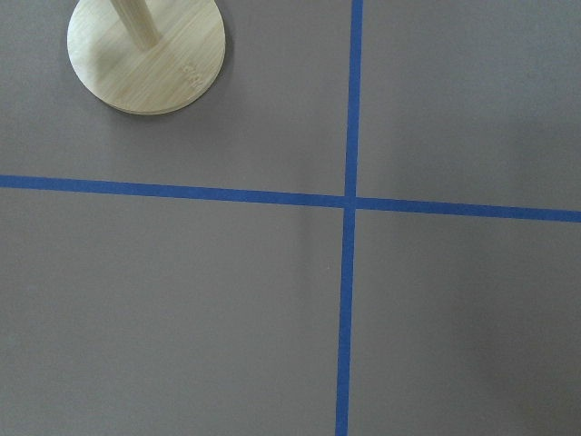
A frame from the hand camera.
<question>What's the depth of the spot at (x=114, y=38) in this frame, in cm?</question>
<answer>Roughly 34 centimetres from the viewpoint.</answer>
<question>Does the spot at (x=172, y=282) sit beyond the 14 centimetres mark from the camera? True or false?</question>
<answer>True</answer>
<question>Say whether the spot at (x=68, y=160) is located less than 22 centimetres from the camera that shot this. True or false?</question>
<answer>False</answer>
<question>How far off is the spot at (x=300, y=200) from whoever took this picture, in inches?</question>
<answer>14 inches, roughly.</answer>
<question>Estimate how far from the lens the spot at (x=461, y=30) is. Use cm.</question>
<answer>Estimated at 38 centimetres.</answer>
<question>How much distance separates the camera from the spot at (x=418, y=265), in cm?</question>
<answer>That's 36 centimetres.</answer>
